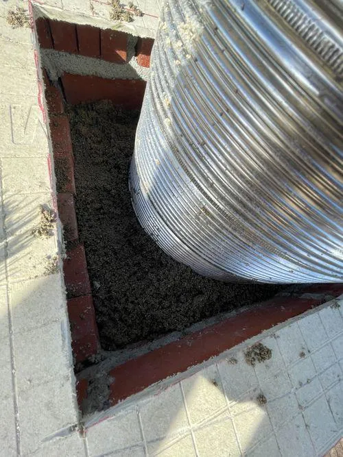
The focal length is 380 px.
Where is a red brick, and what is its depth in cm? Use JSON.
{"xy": [202, 344], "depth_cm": 86.0}
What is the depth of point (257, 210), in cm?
67.9
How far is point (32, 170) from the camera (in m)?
0.80
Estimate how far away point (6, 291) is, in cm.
71.0
